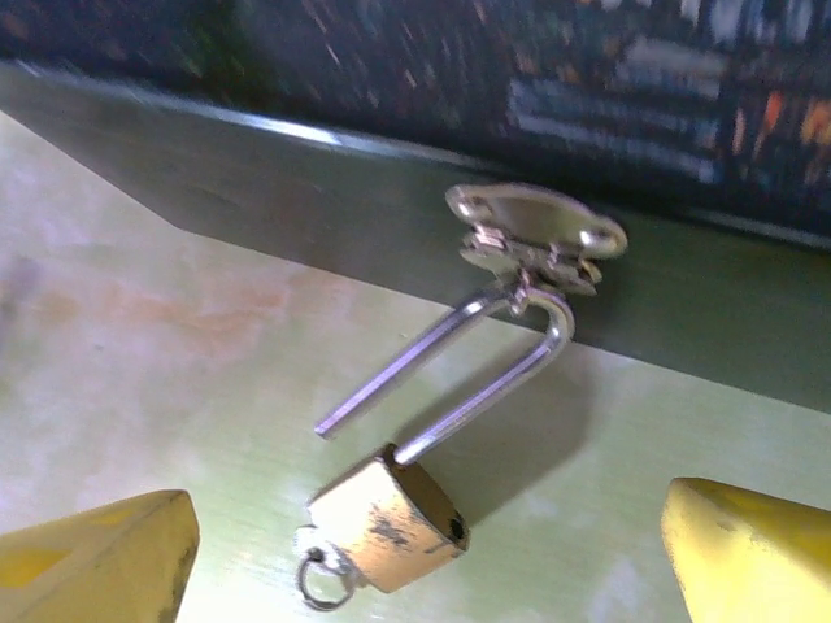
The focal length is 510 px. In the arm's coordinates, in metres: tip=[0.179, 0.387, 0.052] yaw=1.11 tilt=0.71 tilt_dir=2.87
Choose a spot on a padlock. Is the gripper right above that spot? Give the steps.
Padlock: pixel (384, 528)
Spot straight below the gripper: (447, 495)
Error right in the image ≈ -0.013 m
Error up in the image ≈ -0.006 m
Image right, in the arm's axes = (cos(yaw), sin(yaw)) = (cos(1.11), sin(1.11)) = (0.445, 0.896)
Image up, in the arm's axes = (-sin(yaw), cos(yaw)) = (-0.896, 0.445)
Move = error right × image right + error up × image up = -0.013 × (0.445, 0.896) + (-0.006) × (-0.896, 0.445) = (0.000, -0.014) m
Target = tip + move = (0.179, 0.387) + (0.000, -0.014) = (0.179, 0.373) m
Length of the move = √(0.000² + (-0.014)²) = 0.014 m
Lined up (within 0.02 m)? 0.014 < 0.02, so yes
